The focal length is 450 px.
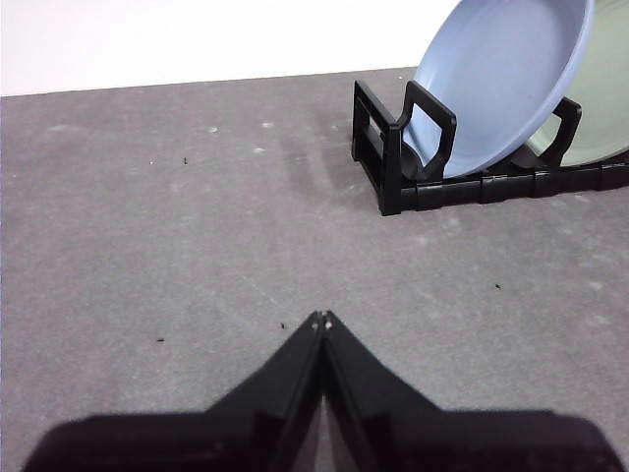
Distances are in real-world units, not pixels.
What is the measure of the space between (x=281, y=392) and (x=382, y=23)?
0.712 meters

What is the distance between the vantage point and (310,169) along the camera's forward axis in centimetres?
44.1

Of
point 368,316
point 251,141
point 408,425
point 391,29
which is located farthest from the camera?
point 391,29

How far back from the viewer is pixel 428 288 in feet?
0.974

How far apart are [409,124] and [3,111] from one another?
1.710ft

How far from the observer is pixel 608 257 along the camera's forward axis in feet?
1.053

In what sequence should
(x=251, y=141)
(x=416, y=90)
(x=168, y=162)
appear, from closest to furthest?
(x=416, y=90)
(x=168, y=162)
(x=251, y=141)

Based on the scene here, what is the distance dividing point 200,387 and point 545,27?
1.181 feet

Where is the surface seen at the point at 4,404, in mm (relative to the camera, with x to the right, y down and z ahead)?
(-164, 87, 230)

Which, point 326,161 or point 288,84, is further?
point 288,84

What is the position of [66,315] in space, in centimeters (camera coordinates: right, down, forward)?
(-16.0, 4.9, 28.1)

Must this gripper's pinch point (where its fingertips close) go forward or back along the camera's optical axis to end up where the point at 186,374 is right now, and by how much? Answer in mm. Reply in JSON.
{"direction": "forward", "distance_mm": 112}

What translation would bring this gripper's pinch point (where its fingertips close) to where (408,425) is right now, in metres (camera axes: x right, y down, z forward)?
(0.011, -0.004, -0.078)

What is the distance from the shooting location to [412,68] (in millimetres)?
718

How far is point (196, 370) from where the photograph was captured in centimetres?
24.6

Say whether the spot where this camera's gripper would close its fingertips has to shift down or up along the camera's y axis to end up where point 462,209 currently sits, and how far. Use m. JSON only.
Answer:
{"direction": "up", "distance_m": 0.050}

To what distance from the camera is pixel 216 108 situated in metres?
0.580

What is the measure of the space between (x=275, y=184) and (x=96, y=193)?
160mm

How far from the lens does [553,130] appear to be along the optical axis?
399 mm

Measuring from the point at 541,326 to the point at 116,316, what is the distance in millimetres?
259

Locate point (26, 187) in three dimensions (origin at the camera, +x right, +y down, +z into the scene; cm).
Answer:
(-27.4, -4.6, 41.5)

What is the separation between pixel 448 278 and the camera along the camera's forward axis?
0.305m

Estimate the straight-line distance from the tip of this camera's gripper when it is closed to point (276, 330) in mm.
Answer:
142

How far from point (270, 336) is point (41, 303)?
0.504 feet

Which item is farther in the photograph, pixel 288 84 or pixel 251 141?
pixel 288 84

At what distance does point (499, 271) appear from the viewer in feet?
1.016
